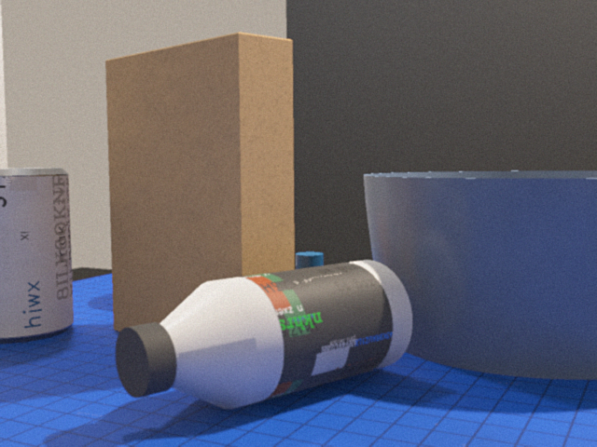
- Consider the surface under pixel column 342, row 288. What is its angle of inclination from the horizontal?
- 43 deg
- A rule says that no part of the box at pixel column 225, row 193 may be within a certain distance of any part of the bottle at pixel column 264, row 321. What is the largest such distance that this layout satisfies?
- 0.8 cm
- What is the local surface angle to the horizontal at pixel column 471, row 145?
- 90 deg
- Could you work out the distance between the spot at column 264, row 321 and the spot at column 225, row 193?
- 10.0 cm
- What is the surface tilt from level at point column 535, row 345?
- 81 deg
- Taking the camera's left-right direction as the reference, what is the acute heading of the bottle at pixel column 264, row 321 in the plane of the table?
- 41 deg
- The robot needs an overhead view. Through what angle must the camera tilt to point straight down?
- 85 deg
